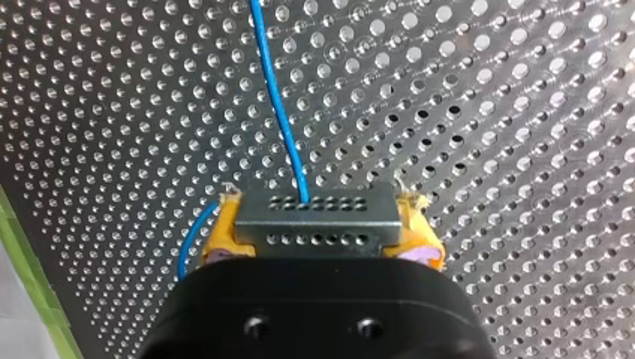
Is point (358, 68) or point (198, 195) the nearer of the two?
point (358, 68)

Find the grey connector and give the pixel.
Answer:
(315, 217)

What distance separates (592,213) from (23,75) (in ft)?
1.491

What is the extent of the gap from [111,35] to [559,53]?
307mm

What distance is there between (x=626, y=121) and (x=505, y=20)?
0.308 ft

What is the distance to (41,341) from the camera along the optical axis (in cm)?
57.3

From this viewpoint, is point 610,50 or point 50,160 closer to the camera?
point 610,50

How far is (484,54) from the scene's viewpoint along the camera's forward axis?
271 mm

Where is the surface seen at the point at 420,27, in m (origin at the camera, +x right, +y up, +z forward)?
(0.064, 0.097, 0.275)

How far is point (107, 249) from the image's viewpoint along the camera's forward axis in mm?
451

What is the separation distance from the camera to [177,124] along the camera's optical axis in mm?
359

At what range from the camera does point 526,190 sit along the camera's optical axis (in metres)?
0.301

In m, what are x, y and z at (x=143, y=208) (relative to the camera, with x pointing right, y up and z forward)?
(-0.158, -0.021, 0.411)

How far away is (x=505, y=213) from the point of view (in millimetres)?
312

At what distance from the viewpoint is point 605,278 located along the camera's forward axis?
311 millimetres

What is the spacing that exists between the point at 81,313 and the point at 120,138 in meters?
0.250

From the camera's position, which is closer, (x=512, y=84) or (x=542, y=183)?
(x=512, y=84)

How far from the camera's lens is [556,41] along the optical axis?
25.7 centimetres
